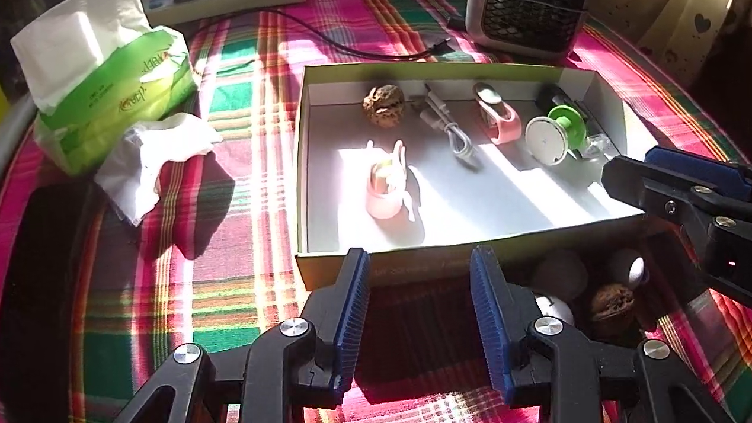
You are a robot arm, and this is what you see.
the walnut at pixel 384,106 est. width	2.7 centimetres
the cardboard box at pixel 525,208 camera distance	21.4 centimetres
